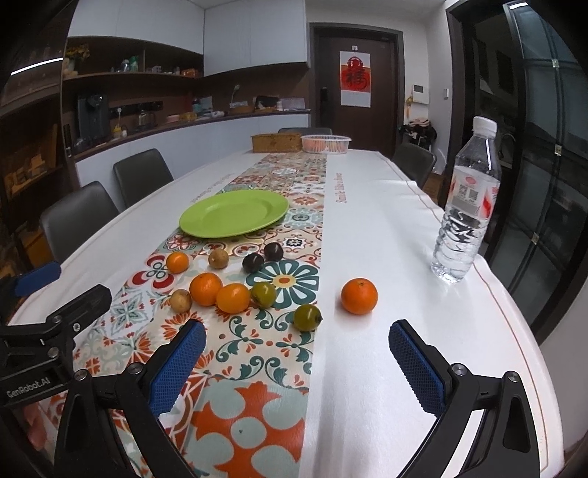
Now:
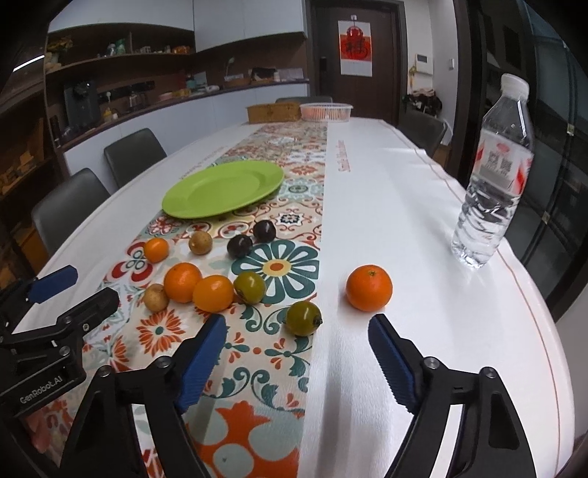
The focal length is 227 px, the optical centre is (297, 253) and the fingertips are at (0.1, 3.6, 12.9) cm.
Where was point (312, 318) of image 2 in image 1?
[314, 316]
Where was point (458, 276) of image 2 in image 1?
[436, 289]
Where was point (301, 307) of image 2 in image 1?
[306, 308]
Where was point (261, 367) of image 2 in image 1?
[272, 356]
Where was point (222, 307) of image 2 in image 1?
[239, 310]
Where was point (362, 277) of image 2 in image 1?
[354, 287]
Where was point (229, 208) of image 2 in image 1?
[241, 232]
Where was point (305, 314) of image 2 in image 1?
[309, 313]
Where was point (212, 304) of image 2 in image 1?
[232, 306]
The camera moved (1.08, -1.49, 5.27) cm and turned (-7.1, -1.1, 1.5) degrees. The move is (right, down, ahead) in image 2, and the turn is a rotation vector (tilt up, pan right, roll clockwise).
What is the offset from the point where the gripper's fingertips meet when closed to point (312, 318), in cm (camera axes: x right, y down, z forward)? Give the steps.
Same point in image 1: (314, 316)
Lens distortion: small
Corrected for the turn = (314, 316) rotated by (7.1, 1.1, -1.5) degrees = (319, 286)
Disparity in y = 286 - 318 = -32 px
Pixels from centre = 286 - 253 = 33 px
Depth = (focal length * move down - pixels from centre * move ahead) / disparity = (227 * (-1.49) - 33 * 5.27) / (-32) = (-338.23 - 173.91) / (-32) = -512.14 / (-32) = 16.0 cm
Right of the camera = (x - centre x) * depth / focal length = (312 - 297) * 16.0 / 227 = 1.1 cm
Down from the camera = (y - centre y) * depth / focal length = (318 - 253) * 16.0 / 227 = 4.6 cm
Offset = (right, down, depth) - fingertips = (1.1, 4.6, 16.0) - (0.1, 3.6, 12.9) = (1.0, 1.0, 3.1) cm
If I closed now, would that point be between the fingertips? no
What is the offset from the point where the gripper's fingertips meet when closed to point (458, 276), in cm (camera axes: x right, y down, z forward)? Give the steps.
Same point in image 1: (436, 289)
Lens distortion: too large to triangulate
Depth ~ 20.7 cm
Right of the camera ~ 18.0 cm
Down from the camera ~ 2.6 cm
Offset = (right, down, depth) - fingertips = (18.0, 2.6, 20.7) - (0.1, 3.6, 12.9) = (17.9, -1.0, 7.8) cm
If I closed now, would that point be between the fingertips? no
